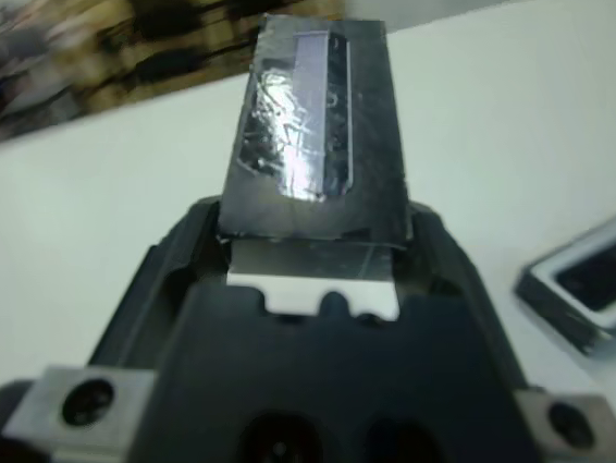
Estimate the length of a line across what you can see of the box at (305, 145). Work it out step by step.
Physical size ≈ 5.2 cm
Opposite edges: (235, 142), (400, 151)
Apparent size = sqrt((400 - 235)^2 + (151 - 142)^2) = 165 px
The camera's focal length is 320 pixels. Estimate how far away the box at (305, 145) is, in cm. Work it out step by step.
Distance from the camera = focal length * physical size / apparent size = 320 * 5.2 / 165 = 10.1 cm
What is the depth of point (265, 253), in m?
0.092
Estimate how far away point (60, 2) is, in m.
2.226
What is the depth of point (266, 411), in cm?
4.2
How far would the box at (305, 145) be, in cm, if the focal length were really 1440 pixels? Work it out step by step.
Distance from the camera = focal length * physical size / apparent size = 1440 * 5.2 / 165 = 45.4 cm
